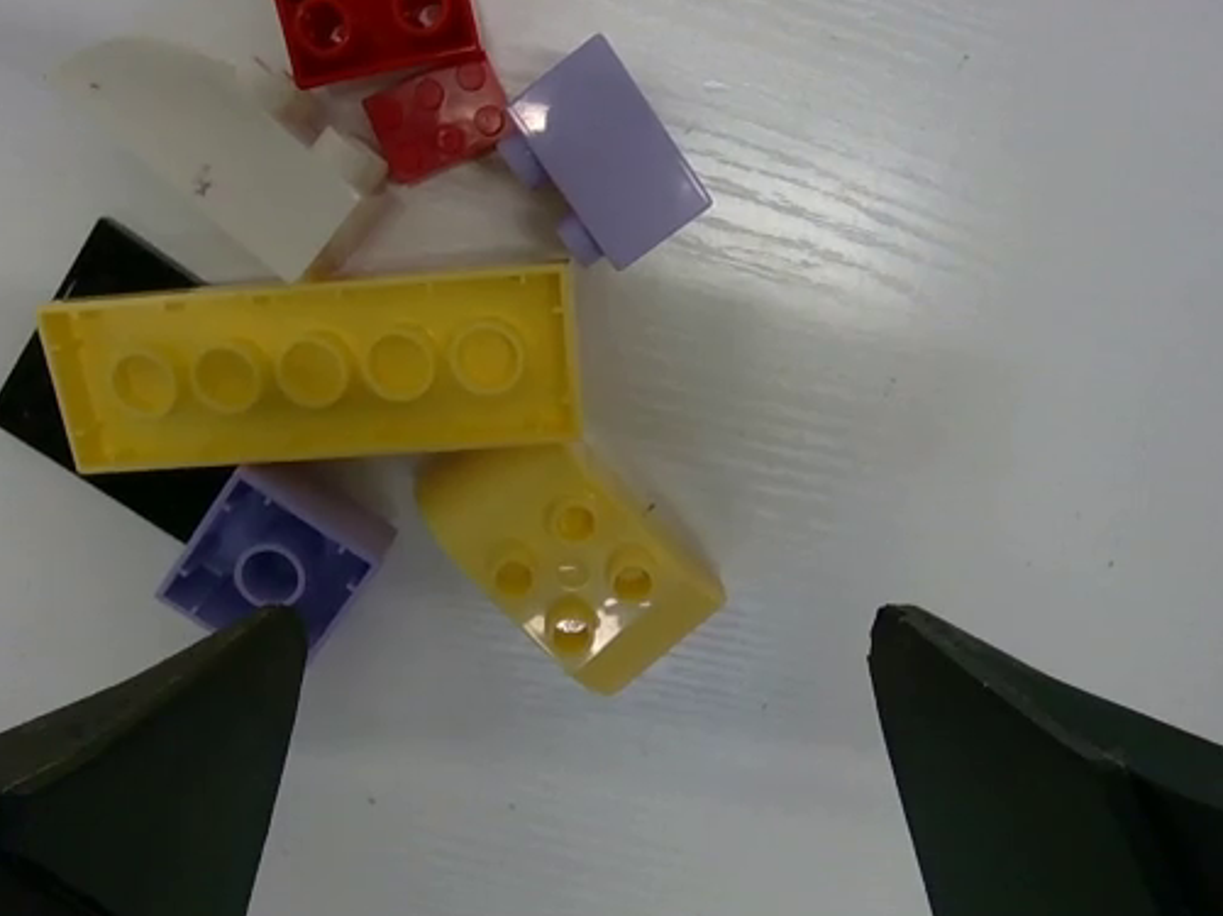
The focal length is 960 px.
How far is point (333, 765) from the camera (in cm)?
21.6
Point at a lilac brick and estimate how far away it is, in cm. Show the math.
Location: (591, 138)
Edges: (540, 78), (658, 243)
Apparent size = √((658 − 540)² + (243 − 78)²) = 203 px
Actual size ≈ 3.1 cm
Depth = focal length × actual size / apparent size = 960 × 3.1 / 203 = 14.7 cm
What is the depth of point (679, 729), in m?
0.215
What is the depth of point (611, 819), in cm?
22.2
